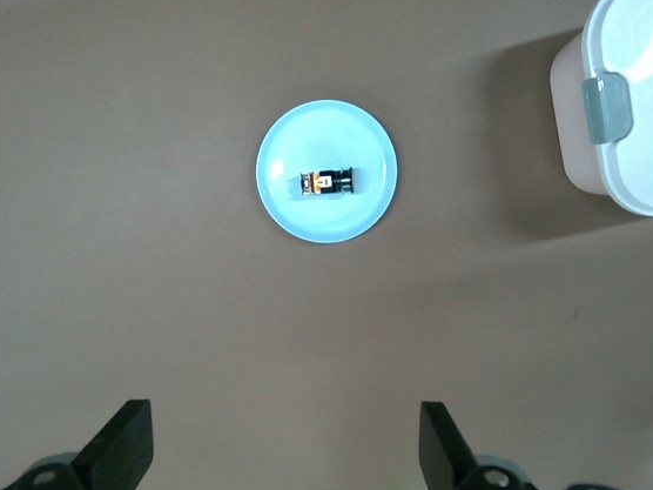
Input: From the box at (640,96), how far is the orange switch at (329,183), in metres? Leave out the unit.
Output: 0.339
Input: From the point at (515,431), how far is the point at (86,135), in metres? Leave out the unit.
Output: 0.741
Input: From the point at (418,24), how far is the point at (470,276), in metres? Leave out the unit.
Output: 0.341
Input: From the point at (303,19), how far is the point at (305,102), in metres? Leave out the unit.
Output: 0.106
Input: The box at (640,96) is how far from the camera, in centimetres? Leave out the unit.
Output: 45.1
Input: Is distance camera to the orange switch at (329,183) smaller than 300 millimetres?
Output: No
